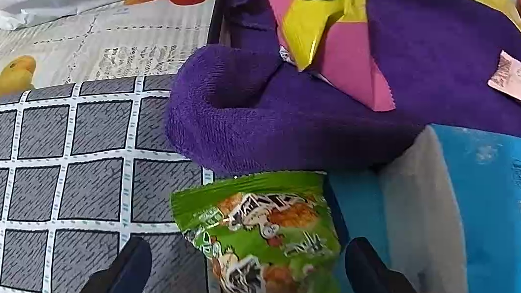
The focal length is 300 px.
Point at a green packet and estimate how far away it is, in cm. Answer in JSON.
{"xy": [264, 229], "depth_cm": 10.0}
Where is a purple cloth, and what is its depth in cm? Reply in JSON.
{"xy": [242, 111], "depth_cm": 12.7}
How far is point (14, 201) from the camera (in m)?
0.136
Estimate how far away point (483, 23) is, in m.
0.237
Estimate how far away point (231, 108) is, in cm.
14.1
